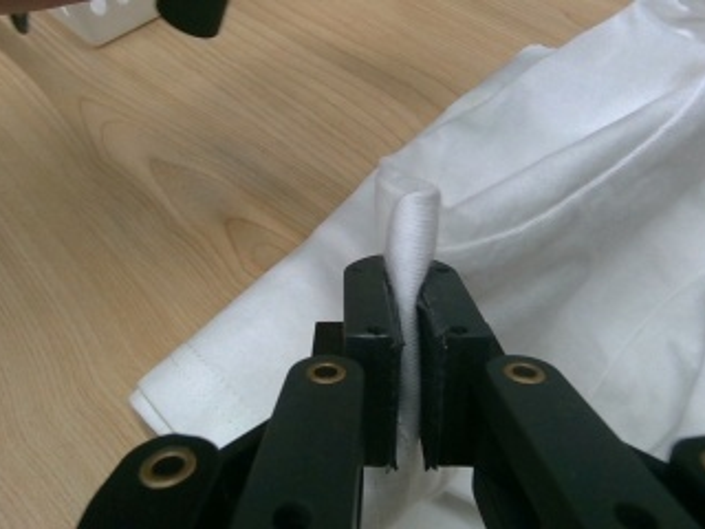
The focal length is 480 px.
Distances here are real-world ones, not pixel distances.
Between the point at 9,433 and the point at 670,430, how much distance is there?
21.9cm

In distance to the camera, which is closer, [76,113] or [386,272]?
[386,272]

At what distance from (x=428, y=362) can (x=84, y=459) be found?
0.440 feet

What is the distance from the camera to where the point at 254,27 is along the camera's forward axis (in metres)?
0.28

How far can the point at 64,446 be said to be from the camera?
6.29 inches

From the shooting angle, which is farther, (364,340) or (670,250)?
(670,250)

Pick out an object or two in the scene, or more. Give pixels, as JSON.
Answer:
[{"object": "cloth", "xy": [602, 221]}]

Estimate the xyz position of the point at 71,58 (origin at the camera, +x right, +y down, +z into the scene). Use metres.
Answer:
(-0.164, -0.120, 0.277)

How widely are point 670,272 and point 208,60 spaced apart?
0.25m

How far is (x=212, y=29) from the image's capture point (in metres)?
0.17

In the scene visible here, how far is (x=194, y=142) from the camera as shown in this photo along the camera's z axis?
0.768 ft

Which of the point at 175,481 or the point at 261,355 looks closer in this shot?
the point at 175,481

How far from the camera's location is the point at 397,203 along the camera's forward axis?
97 mm

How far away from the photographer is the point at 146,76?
0.868 ft

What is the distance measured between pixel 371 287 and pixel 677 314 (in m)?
0.14

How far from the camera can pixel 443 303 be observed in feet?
0.28

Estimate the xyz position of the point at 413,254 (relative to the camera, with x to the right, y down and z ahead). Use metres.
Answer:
(0.012, -0.002, 0.095)

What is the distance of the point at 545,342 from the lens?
165 millimetres
